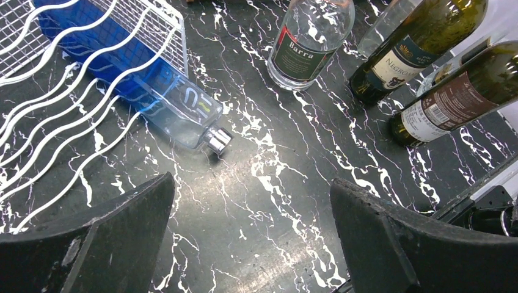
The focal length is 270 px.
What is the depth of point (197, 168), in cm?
39.1
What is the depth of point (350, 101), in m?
0.485
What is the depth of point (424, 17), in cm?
33.5
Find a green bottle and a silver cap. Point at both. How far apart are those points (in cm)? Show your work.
Green bottle: at (477, 90), depth ≈ 33.0 cm
Silver cap: at (218, 137), depth ≈ 35.4 cm
Difference in the image plane ≈ 33.5 cm
Depth difference = 35.4 - 33.0 = 2.4 cm
Straight-line distance = √(difference in the image plane² + depth difference²) = √(33.5² + 2.4²) = 33.6 cm
